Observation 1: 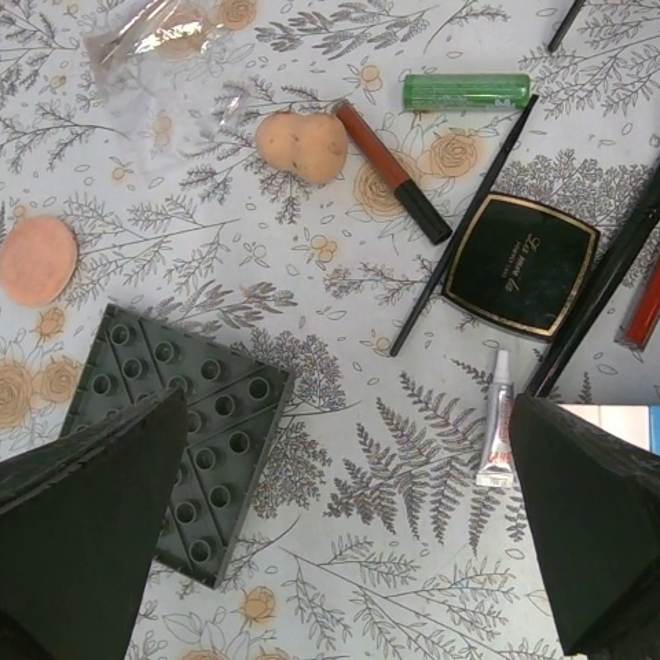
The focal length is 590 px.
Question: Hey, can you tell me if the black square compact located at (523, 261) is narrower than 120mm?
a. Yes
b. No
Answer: a

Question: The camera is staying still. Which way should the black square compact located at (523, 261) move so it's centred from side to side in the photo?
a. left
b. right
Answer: a

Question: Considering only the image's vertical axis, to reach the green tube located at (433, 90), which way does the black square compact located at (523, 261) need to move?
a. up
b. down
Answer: a

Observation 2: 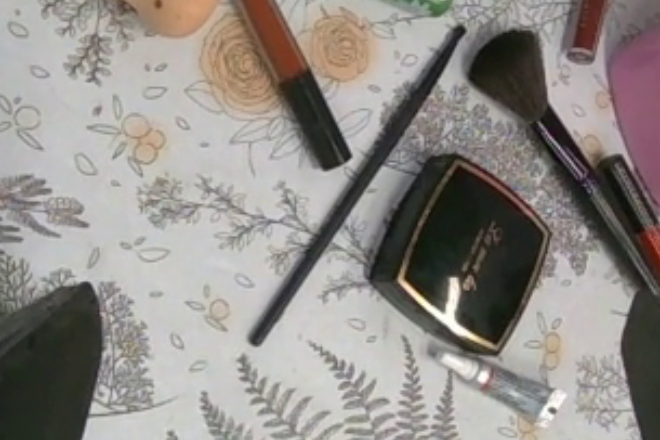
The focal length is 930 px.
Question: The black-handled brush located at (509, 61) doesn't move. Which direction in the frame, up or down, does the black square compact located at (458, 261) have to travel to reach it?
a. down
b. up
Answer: b

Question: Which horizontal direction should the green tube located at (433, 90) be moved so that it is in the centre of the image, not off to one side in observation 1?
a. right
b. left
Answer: b

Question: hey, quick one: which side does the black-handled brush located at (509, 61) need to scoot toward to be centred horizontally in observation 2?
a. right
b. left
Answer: b

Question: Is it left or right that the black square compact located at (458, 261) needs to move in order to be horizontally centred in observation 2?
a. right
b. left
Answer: b

